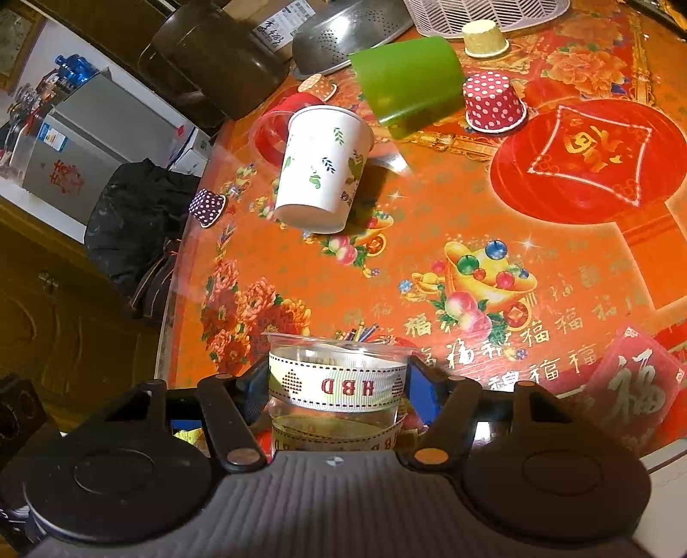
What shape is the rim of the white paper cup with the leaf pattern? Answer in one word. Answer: Round
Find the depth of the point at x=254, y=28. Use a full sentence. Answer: The image puts the point at x=254, y=28 at a depth of 48.0 cm.
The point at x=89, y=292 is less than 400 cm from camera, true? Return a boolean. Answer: true
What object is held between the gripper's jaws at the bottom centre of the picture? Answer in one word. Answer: Cup
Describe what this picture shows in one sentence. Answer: A black gripper holds a clear cup wrapped in a printed ribbon over a table with a festive orange cover, where paper cups, a green cup and small dotted baking cups are scattered.
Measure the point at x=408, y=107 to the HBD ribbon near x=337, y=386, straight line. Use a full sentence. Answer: The estimated distance from the HBD ribbon near x=337, y=386 to the point at x=408, y=107 is 22.1 cm.
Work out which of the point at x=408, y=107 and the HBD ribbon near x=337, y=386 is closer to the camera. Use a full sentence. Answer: Of the point at x=408, y=107 and the HBD ribbon near x=337, y=386, nearest the camera position is the HBD ribbon near x=337, y=386.
